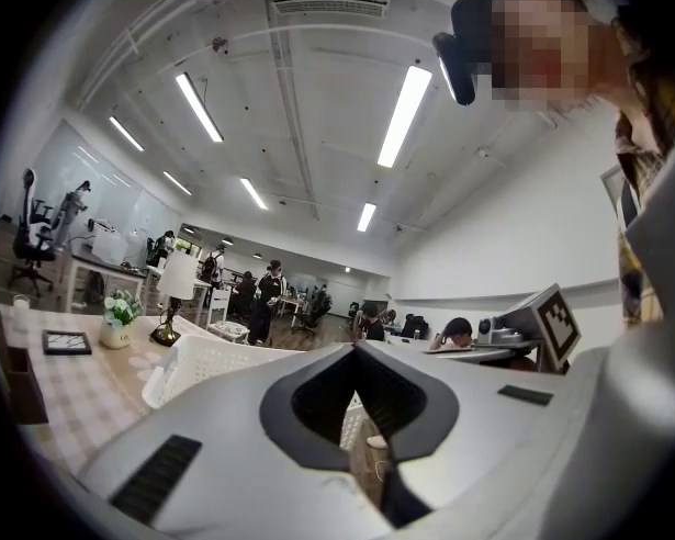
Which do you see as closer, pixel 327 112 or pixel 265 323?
pixel 327 112

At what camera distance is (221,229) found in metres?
4.663

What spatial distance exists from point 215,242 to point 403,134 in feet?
19.255

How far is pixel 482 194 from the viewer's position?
182.6cm

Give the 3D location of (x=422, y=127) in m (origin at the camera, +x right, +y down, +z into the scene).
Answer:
(1.032, -1.790, 1.498)

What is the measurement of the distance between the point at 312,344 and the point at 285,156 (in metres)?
3.942

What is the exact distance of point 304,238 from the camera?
4.921 metres

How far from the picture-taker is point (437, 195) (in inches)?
96.45

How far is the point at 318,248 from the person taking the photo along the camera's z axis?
4935mm

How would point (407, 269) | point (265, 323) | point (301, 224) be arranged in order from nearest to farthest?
point (265, 323) → point (407, 269) → point (301, 224)

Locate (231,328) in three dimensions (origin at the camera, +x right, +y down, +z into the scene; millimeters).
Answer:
(-1259, 699, 1748)

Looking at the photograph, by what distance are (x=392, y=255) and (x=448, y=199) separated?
2.767 metres

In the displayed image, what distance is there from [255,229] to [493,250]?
564.9 cm

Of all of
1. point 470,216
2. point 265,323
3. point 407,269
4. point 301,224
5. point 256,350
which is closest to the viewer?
point 256,350

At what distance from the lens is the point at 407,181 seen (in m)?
2.539

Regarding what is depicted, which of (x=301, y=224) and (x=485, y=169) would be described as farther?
(x=301, y=224)

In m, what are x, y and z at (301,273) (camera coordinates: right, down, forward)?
(-1.174, 0.127, 5.330)

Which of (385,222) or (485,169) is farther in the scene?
(385,222)

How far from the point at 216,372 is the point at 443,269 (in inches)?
124.19

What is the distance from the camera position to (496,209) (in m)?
1.542

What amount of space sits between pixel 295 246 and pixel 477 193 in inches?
180.71

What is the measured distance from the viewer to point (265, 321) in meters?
2.697

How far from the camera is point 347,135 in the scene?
6.616 ft
